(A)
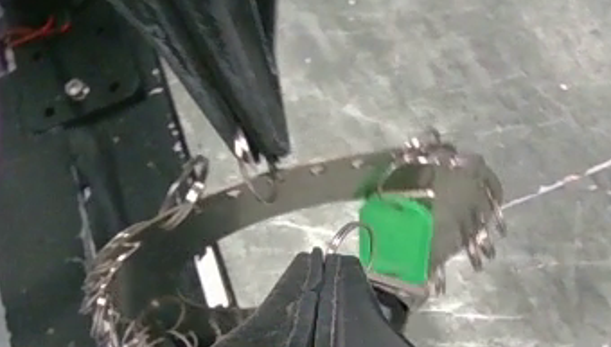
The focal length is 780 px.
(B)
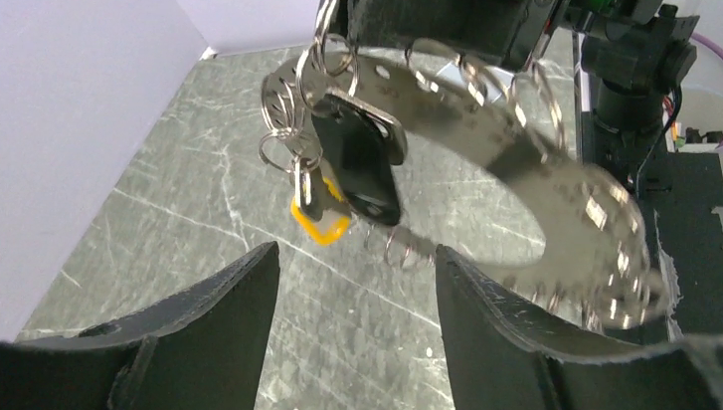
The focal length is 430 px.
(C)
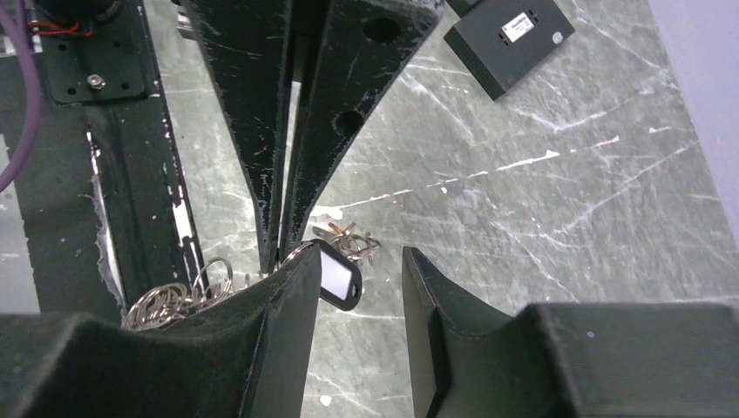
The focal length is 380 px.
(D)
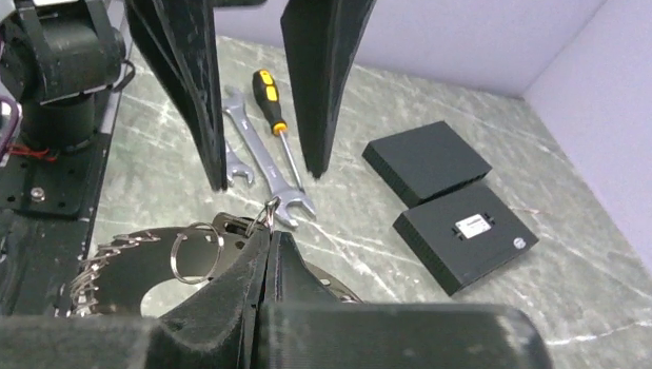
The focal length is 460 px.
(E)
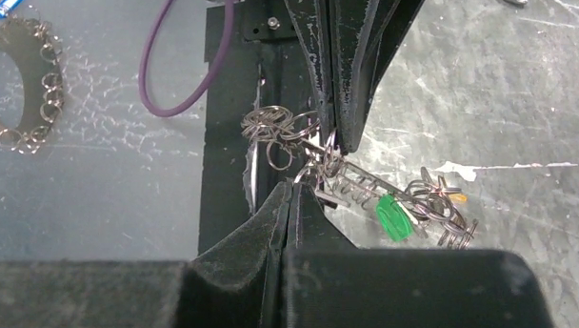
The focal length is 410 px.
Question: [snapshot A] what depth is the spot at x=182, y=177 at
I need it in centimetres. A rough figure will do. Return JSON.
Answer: {"value_cm": 44}

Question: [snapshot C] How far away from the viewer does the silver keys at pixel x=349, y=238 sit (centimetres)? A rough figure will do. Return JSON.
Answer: {"value_cm": 38}

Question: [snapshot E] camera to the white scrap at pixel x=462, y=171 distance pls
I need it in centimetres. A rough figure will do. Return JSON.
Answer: {"value_cm": 36}

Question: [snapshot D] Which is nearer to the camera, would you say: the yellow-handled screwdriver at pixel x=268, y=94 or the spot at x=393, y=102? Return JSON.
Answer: {"value": "yellow-handled screwdriver at pixel x=268, y=94"}

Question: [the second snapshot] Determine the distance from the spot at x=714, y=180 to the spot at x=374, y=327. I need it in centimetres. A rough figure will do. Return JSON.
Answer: {"value_cm": 36}

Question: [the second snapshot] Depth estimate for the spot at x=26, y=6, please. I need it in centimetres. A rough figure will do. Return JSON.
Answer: {"value_cm": 60}

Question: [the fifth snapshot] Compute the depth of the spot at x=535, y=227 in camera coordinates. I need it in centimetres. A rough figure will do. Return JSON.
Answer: {"value_cm": 33}

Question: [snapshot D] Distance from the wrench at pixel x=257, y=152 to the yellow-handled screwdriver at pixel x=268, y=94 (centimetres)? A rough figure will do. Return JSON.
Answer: {"value_cm": 9}

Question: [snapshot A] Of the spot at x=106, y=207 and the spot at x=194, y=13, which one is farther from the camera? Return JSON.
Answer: {"value": "spot at x=106, y=207"}

